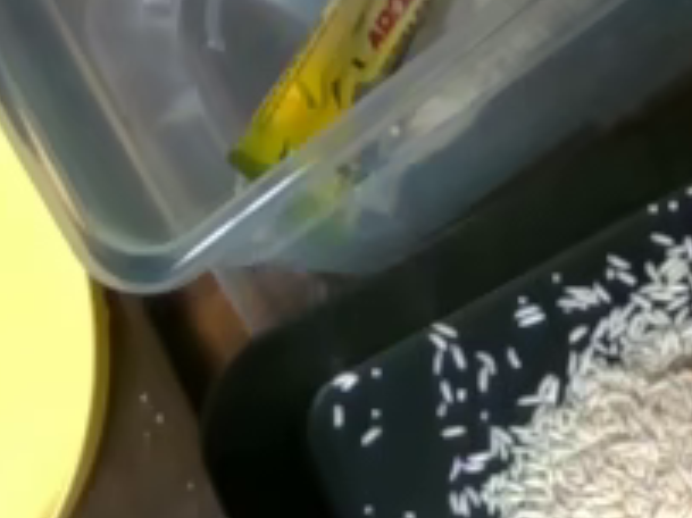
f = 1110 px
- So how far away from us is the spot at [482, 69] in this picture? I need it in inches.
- 8.2 in
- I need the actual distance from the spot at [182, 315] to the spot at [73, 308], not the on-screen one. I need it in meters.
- 0.035 m
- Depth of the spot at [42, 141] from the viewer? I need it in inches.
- 9.2 in
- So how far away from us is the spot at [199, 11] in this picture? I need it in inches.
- 13.2 in
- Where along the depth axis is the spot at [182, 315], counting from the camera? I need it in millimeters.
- 329 mm
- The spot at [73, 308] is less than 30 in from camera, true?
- Yes
